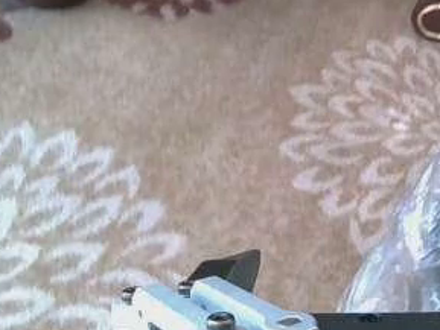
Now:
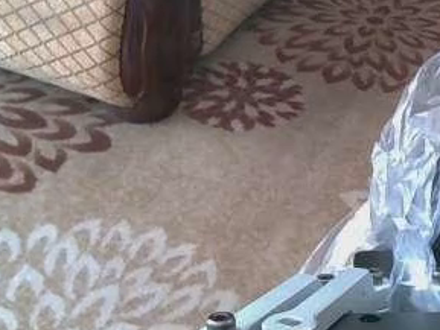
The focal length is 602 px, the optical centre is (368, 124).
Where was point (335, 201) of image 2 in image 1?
[283, 96]
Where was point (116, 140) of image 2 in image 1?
[18, 29]
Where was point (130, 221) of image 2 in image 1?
[33, 122]
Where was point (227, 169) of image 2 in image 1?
[154, 62]
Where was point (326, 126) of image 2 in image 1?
[273, 13]
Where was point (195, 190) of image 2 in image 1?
[115, 86]
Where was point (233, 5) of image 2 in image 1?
out of view
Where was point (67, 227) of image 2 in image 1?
out of view
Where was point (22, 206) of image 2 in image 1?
out of view
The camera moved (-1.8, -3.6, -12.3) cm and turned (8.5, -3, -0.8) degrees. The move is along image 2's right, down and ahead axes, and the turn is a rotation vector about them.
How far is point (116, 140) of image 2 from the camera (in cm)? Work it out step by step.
Same point in image 1: (18, 29)
Lens distortion: small
Corrected for the turn = (18, 29) rotated by (-8.5, 3, 0.8) degrees = (64, 116)
Disparity in x = 64 - 116 = -52 px
Pixels from centre = 64 - 368 = -304 px
Depth = (focal length * move right - pixels from centre * move ahead) / disparity = (602 * (-1.8) - (-304) * (-12.3)) / (-52) = (-1083.6 - 3739.2) / (-52) = -4822.8 / (-52) = 92.7 cm
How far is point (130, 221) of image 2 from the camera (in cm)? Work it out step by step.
Same point in image 1: (33, 122)
Lens distortion: small
Corrected for the turn = (33, 122) rotated by (-8.5, 3, 0.8) degrees = (70, 206)
Disparity in x = 70 - 130 = -60 px
Pixels from centre = 70 - 368 = -298 px
Depth = (focal length * move right - pixels from centre * move ahead) / disparity = (602 * (-1.8) - (-298) * (-12.3)) / (-60) = (-1083.6 - 3665.4) / (-60) = -4749 / (-60) = 79.2 cm
